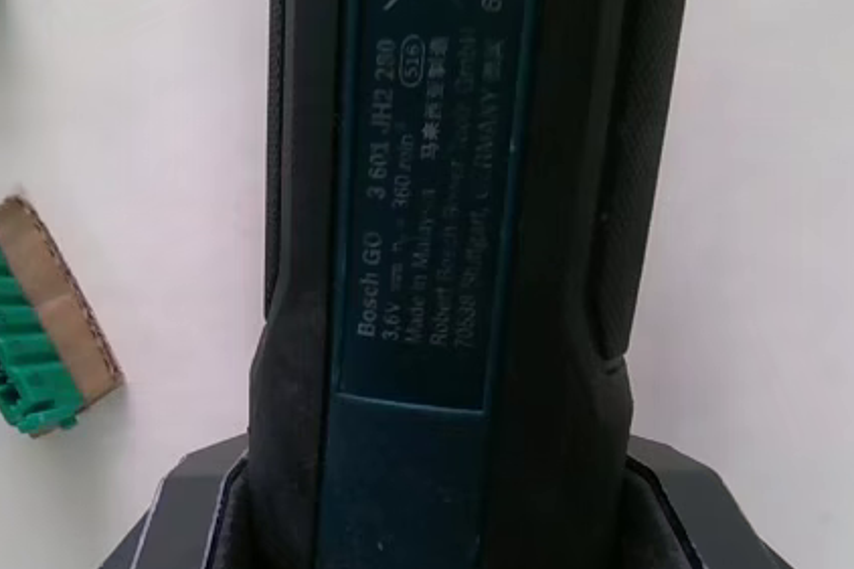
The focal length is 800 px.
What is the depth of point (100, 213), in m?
0.18
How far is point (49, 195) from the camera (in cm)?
18.3
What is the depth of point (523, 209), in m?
0.06
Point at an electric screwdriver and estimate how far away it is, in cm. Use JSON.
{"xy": [472, 75], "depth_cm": 5.9}
